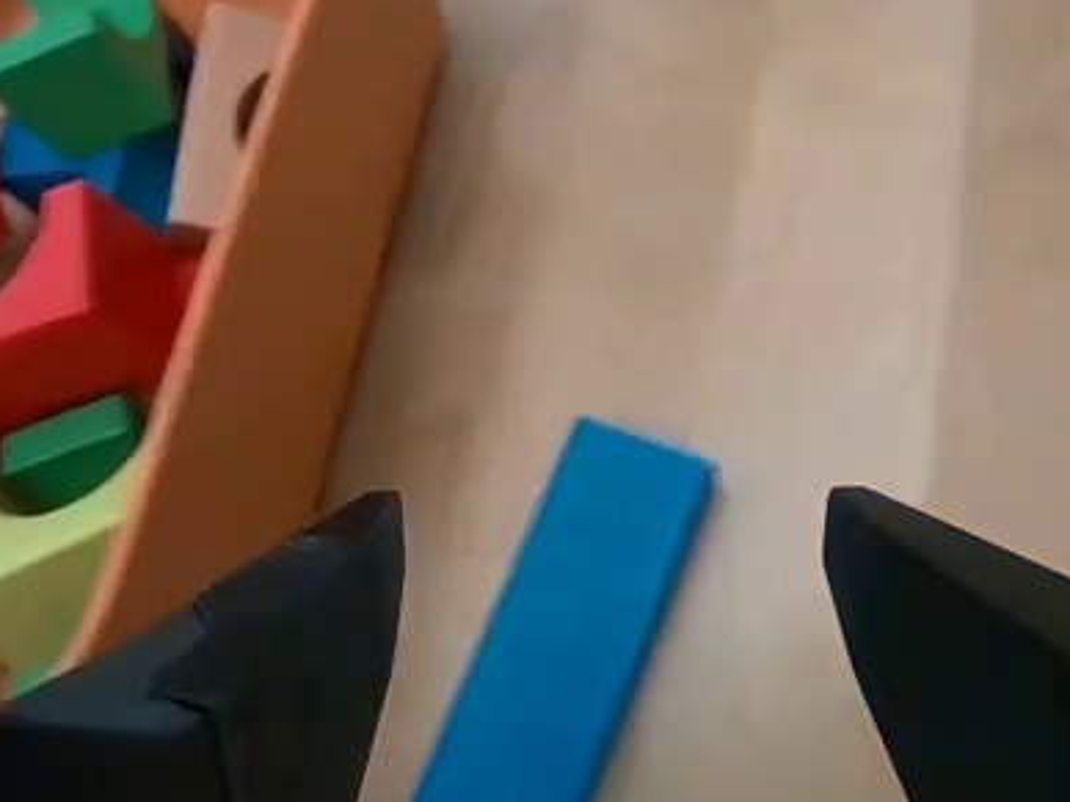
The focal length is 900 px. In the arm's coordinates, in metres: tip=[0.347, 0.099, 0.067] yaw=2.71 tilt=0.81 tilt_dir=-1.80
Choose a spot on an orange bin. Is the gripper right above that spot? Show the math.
Orange bin: at (277, 299)
Where the gripper would land: (659, 632)
Error right in the picture ~ -0.058 m
Error up in the picture ~ 0.049 m
Picture right, in the arm's axes = (cos(yaw), sin(yaw)) = (cos(2.71), sin(2.71)) = (-0.908, 0.418)
Picture up, in the arm's axes = (-sin(yaw), cos(yaw)) = (-0.418, -0.908)
Move = error right * picture right + error up * picture up = -0.058 * (-0.908, 0.418) + 0.049 * (-0.418, -0.908) = (0.032, -0.069) m
Target = tip + move = (0.347, 0.099) + (0.032, -0.069) = (0.379, 0.030) m
Distance to move = sqrt(0.032**2 + (-0.069)**2) = 0.076 m
Lined up (within 0.02 m)? 0.076 >= 0.02, so no
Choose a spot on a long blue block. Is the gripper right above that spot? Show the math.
Long blue block: at (566, 643)
Where the gripper would land: (659, 632)
Error right in the picture ~ -0.017 m
Error up in the picture ~ -0.002 m
Picture right, in the arm's axes = (cos(yaw), sin(yaw)) = (cos(2.71), sin(2.71)) = (-0.908, 0.418)
Picture up, in the arm's axes = (-sin(yaw), cos(yaw)) = (-0.418, -0.908)
Move = error right * picture right + error up * picture up = -0.017 * (-0.908, 0.418) + (-0.002) * (-0.418, -0.908) = (0.016, -0.005) m
Target = tip + move = (0.347, 0.099) + (0.016, -0.005) = (0.363, 0.094) m
Distance to move = sqrt(0.016**2 + (-0.005)**2) = 0.017 m
Lined up (within 0.02 m)? 0.017 < 0.02, so yes
